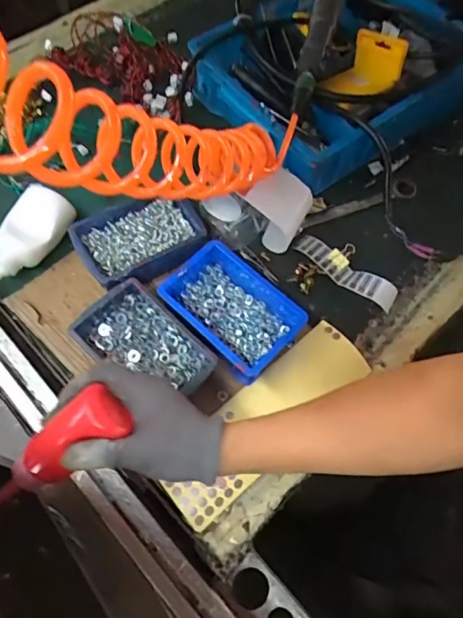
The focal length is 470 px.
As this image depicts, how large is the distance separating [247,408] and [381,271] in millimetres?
252

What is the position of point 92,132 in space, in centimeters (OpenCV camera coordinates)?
(-8.8, -11.1, 29.7)

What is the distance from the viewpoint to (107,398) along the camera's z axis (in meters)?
0.360

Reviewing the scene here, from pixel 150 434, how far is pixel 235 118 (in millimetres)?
480

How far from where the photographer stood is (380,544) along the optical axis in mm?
919

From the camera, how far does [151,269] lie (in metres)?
0.566

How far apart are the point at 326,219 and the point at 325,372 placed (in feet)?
0.708

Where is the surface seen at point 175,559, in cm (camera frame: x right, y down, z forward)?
(-5.6, 25.1, 47.2)

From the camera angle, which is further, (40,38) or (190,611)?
(40,38)

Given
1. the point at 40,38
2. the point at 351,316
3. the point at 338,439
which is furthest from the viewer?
the point at 40,38

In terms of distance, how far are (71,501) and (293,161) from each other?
47.8 cm

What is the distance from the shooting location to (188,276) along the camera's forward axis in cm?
56.1

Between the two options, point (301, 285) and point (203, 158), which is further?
point (301, 285)

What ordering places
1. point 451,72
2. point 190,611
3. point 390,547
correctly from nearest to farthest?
point 190,611 → point 451,72 → point 390,547

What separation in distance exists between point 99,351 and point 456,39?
0.701m

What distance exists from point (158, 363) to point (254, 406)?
115 millimetres

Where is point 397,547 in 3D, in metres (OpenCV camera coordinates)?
(0.317, 0.455, 0.898)

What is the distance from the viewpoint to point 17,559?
426mm

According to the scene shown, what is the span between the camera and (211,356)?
49.7 centimetres

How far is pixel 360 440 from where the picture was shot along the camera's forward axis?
35.2cm

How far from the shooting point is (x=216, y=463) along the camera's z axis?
374mm

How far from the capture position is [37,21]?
1627 mm

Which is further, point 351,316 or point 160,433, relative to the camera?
point 351,316
